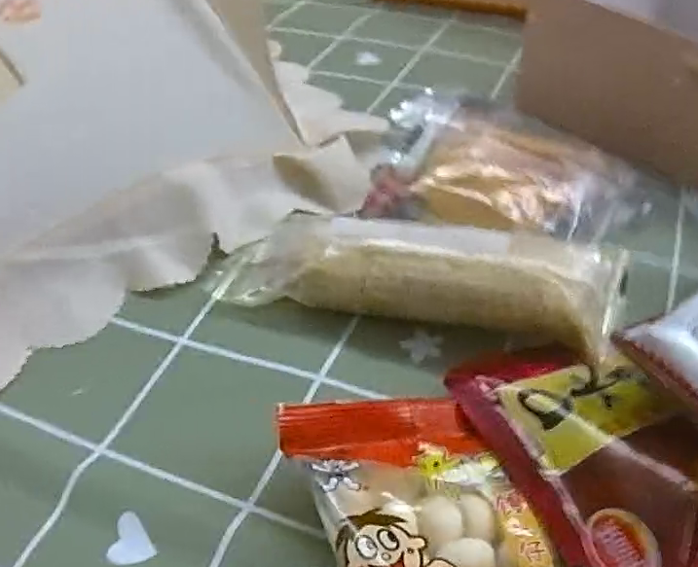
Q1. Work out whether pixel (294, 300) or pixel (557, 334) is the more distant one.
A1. pixel (294, 300)

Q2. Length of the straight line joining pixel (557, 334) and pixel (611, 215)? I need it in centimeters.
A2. 9.2 cm

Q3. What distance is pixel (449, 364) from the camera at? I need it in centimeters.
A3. 21.8 cm

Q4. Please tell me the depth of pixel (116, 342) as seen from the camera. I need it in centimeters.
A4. 23.2 cm

